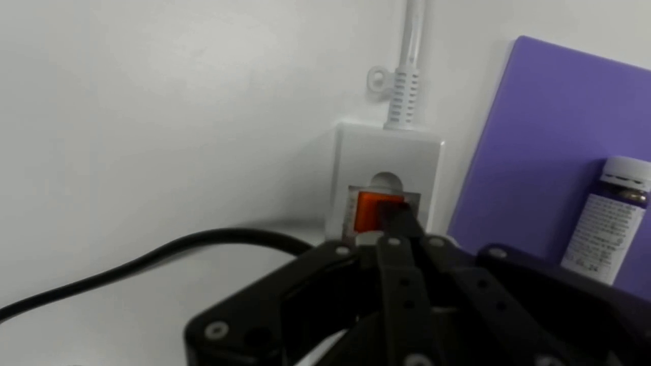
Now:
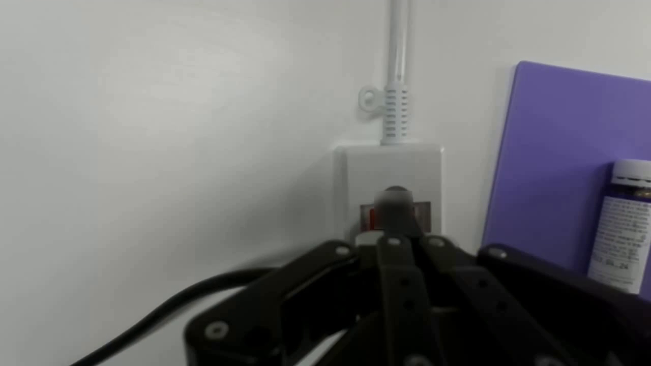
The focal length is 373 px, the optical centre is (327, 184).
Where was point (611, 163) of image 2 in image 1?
[603, 160]
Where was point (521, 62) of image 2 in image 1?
[520, 37]
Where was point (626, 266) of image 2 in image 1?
[596, 269]
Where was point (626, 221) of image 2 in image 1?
[604, 222]
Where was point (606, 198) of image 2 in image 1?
[590, 195]
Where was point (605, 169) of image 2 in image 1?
[595, 164]
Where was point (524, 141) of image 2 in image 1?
[511, 124]
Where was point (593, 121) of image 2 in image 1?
[591, 111]
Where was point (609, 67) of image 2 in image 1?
[619, 53]
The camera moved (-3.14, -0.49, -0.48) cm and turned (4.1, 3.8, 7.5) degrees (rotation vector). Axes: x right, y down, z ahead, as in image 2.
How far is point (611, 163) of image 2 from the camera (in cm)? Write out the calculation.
In image 1: (603, 160)
Lens distortion: small
With the camera's turn undone = (603, 160) rotated by (-4.1, -3.8, -7.5) degrees = (562, 155)
Shift in x = 562 - 611 = -49 px
Pixels from centre = 562 - 327 = 235 px
Depth = (focal length * move right - pixels from centre * move ahead) / shift = (373 * (-3.14) - 235 * (-0.48)) / (-49) = (-1171.22 - (-112.8)) / (-49) = -1058.42 / (-49) = 21.6 cm
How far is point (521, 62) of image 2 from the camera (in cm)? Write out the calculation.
In image 1: (520, 37)
Lens distortion: small
With the camera's turn undone = (520, 37) rotated by (-4.1, -3.8, -7.5) degrees = (467, 50)
Shift in x = 467 - 521 = -54 px
Pixels from centre = 467 - 327 = 140 px
Depth = (focal length * move right - pixels from centre * move ahead) / shift = (373 * (-3.14) - 140 * (-0.48)) / (-54) = (-1171.22 - (-67.2)) / (-54) = -1104.02 / (-54) = 20.4 cm
